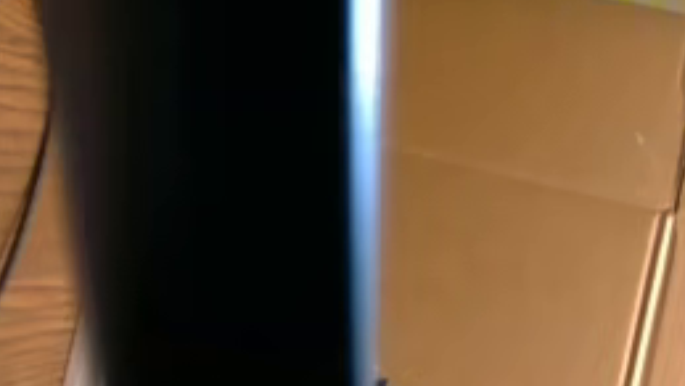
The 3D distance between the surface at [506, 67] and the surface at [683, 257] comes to 271 mm.
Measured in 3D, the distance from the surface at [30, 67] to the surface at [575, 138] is 648 mm.
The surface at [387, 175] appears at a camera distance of 938 mm.
